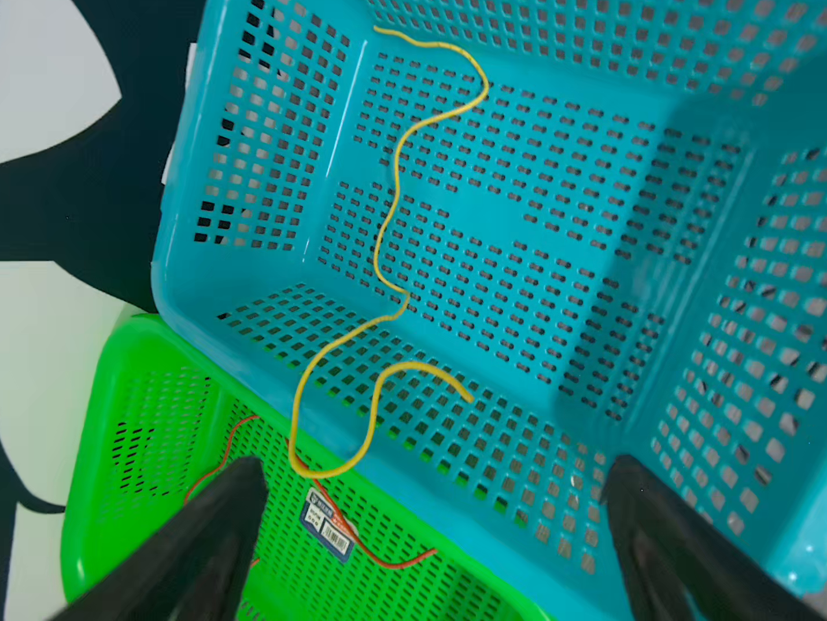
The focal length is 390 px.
closer to the fingertips — the green basket at pixel x=168, y=405 or the blue basket at pixel x=677, y=250?
Answer:
The blue basket.
Down or up in the image: which way moves the gripper away from the small label sticker?
Answer:
Up.
Horizontal position check: is the small label sticker right or left of the green basket at pixel x=168, y=405 in the image?
Answer:
Right.
After the gripper moves 18 centimetres in its pointing direction, are the fingertips short of the point level with the small label sticker?
Answer:
No.
